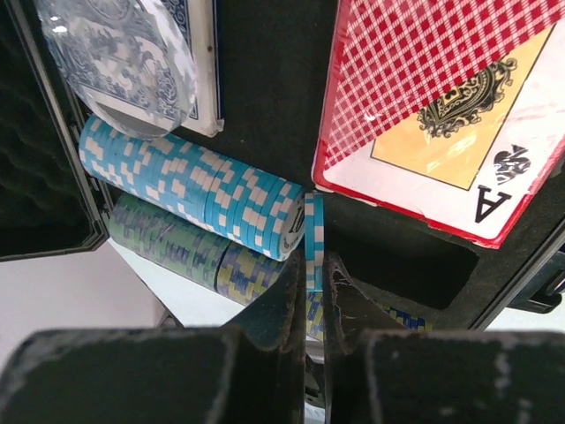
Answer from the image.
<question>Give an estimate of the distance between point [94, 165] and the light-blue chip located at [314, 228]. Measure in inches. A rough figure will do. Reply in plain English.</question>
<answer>The vector from point [94, 165] to the light-blue chip located at [314, 228] has a length of 4 inches.</answer>
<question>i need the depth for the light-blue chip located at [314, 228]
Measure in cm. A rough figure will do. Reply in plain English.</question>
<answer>Looking through the camera, the light-blue chip located at [314, 228] is about 14 centimeters away.</answer>
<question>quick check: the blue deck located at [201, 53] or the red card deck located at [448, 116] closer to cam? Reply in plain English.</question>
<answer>Comparing the blue deck located at [201, 53] with the red card deck located at [448, 116], the nearer to the camera is the red card deck.</answer>
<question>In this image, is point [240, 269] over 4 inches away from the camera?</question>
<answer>Yes</answer>
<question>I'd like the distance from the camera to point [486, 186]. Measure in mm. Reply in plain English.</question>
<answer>Point [486, 186] is at a depth of 104 millimeters.</answer>
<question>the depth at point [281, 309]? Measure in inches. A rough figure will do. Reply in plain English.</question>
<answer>The range from the camera to point [281, 309] is 3 inches.</answer>
